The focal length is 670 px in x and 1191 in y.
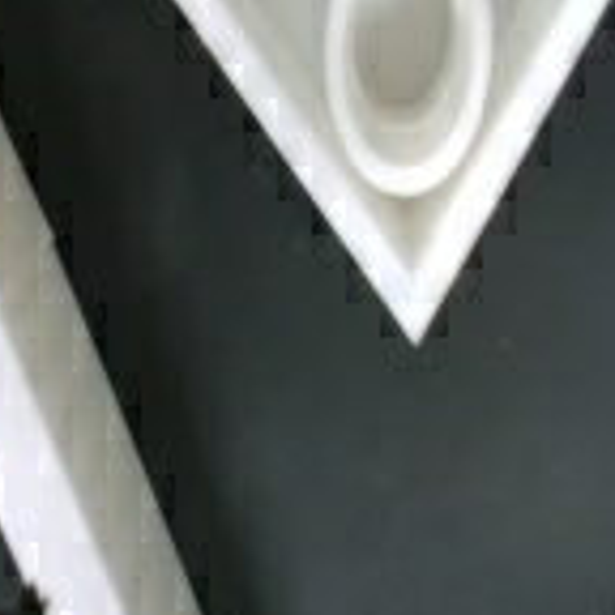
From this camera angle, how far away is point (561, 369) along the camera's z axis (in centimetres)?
17.3

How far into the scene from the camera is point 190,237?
175mm

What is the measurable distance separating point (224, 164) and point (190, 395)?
3.8cm

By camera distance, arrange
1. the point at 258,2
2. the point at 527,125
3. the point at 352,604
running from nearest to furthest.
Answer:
the point at 527,125, the point at 258,2, the point at 352,604

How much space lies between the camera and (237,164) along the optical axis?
170 mm

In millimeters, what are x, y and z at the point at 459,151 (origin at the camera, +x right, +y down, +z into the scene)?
(30, -17, 135)

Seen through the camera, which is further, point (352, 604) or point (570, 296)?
point (352, 604)

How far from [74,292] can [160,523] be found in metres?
0.042

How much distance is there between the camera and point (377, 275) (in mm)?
139

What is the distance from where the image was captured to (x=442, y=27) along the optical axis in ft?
0.513

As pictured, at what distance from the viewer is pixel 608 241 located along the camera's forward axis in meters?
0.166

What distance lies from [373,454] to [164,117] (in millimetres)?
74

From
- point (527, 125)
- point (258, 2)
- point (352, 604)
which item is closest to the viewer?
point (527, 125)

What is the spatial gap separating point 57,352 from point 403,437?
9.0cm

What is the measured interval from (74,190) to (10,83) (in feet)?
0.072

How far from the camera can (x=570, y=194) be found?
0.539 ft

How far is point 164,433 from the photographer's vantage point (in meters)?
0.187

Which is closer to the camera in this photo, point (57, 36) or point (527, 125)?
point (527, 125)

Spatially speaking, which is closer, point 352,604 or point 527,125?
point 527,125

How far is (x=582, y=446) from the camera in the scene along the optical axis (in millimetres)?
177

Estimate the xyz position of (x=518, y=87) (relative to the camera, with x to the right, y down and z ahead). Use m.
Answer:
(0.041, -0.024, 0.131)

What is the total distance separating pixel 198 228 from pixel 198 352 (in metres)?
0.019

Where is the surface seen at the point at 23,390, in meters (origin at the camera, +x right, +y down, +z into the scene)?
(-0.067, 0.011, 0.157)
